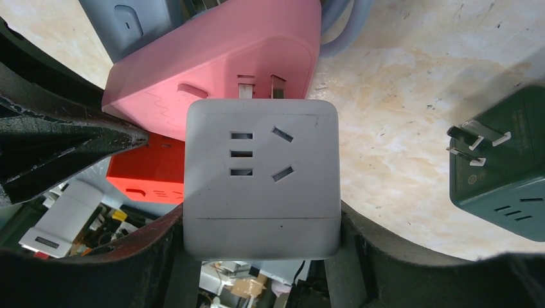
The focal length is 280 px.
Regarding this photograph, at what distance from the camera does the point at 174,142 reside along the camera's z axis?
0.653ft

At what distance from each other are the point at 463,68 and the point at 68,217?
73.8 centimetres

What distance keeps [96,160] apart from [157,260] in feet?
0.410

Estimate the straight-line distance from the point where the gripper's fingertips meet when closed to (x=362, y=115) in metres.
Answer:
0.099

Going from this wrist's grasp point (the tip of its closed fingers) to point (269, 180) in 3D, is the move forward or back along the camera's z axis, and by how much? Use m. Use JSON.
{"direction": "back", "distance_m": 0.048}

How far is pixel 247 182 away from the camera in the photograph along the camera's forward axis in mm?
101

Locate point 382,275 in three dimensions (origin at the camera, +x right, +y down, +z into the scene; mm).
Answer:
(26, 28, 64)

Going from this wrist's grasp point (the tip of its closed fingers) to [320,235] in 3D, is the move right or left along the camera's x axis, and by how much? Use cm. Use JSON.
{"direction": "right", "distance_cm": 2.1}

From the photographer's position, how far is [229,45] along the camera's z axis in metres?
0.110

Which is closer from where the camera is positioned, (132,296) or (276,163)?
(132,296)

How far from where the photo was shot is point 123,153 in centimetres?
19.2

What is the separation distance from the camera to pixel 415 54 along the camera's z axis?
149 millimetres

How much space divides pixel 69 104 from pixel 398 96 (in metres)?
0.183

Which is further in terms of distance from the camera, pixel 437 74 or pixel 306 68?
pixel 437 74

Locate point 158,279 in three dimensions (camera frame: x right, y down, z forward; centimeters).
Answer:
(-3.1, 3.3, 7.4)

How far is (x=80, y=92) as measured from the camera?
15.6cm

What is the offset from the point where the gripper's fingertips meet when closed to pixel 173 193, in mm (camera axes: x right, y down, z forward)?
(-70, 8, 58)

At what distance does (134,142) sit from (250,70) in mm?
104

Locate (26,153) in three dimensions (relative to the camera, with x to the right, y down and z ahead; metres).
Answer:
(-0.115, -0.001, 0.128)

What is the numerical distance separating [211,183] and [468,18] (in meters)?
0.137

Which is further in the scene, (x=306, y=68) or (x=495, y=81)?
(x=495, y=81)

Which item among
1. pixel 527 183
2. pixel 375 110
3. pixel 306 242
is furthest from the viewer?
pixel 375 110

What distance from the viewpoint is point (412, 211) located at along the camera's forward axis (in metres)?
0.287

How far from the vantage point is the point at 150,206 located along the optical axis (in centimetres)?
63.6

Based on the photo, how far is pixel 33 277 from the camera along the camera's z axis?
39 mm

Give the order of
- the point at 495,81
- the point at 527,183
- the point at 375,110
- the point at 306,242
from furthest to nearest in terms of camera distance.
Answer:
the point at 375,110
the point at 495,81
the point at 527,183
the point at 306,242

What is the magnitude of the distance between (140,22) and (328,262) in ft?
0.495
